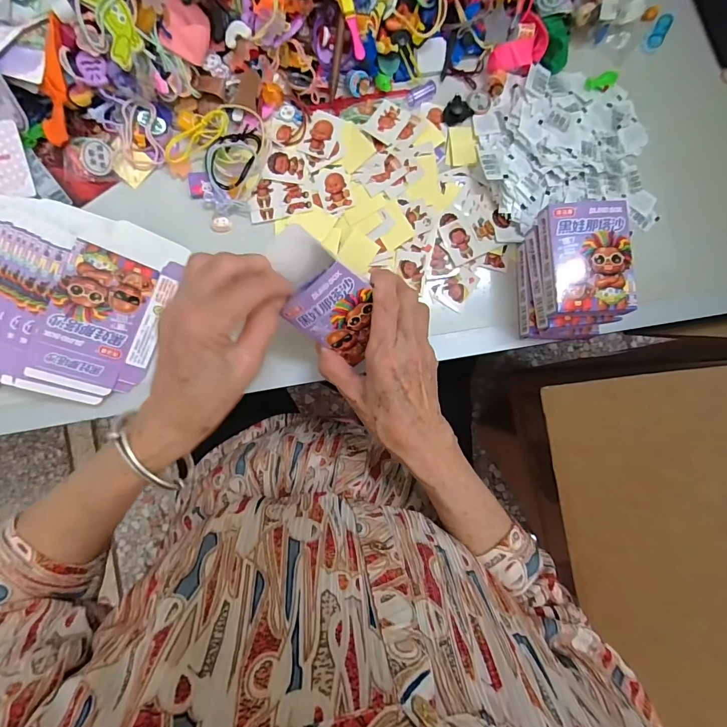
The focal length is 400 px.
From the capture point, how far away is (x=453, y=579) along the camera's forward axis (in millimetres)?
269

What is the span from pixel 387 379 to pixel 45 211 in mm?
322

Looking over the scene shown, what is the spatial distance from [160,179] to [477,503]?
1.332 feet

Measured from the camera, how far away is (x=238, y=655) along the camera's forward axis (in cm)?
18.7

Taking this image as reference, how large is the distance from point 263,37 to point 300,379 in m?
0.307

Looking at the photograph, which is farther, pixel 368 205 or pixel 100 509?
pixel 368 205

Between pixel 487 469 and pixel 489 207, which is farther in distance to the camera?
pixel 487 469

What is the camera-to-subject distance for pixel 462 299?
0.386m

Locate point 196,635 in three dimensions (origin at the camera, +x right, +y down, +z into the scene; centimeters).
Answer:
(-8.1, 13.3, 19.4)

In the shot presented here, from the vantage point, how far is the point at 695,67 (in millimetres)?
424

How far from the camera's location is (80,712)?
0.548 ft

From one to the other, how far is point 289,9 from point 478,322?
1.082ft

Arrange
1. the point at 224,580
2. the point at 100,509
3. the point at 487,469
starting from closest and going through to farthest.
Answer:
the point at 224,580 → the point at 100,509 → the point at 487,469

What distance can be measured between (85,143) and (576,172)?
17.94 inches

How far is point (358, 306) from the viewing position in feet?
0.987

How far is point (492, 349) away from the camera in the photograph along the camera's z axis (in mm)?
382

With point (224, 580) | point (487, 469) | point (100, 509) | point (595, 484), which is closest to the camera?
point (224, 580)

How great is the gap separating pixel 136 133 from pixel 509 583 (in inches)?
19.80

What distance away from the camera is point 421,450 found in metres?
0.303

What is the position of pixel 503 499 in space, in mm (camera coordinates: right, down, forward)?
(363, 353, 1031)

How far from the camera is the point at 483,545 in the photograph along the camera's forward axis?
32.4 centimetres

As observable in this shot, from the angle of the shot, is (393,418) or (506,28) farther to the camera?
(506,28)

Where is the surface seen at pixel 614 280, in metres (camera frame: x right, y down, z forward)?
(0.204, -0.068, 0.323)
